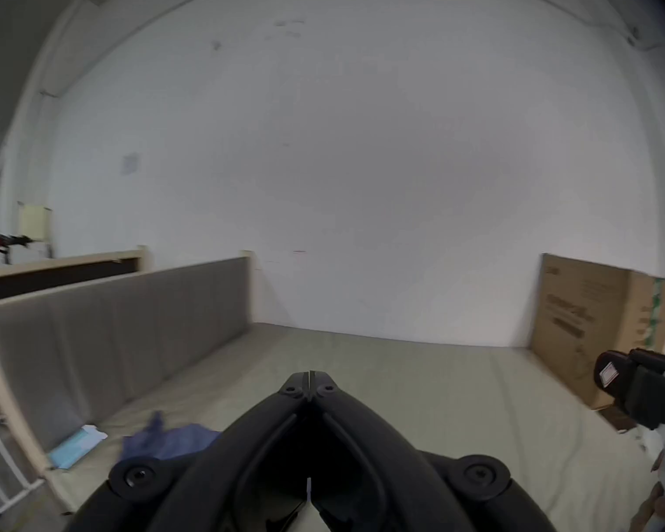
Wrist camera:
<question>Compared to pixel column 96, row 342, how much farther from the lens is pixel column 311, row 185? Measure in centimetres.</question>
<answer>77.5</answer>
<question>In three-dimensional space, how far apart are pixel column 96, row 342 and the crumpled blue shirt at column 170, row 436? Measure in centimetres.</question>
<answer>29.0</answer>
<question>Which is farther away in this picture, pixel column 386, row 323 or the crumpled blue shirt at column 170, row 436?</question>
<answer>pixel column 386, row 323</answer>
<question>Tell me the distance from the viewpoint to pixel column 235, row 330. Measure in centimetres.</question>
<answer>106.0</answer>
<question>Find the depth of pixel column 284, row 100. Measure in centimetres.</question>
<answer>113.6</answer>
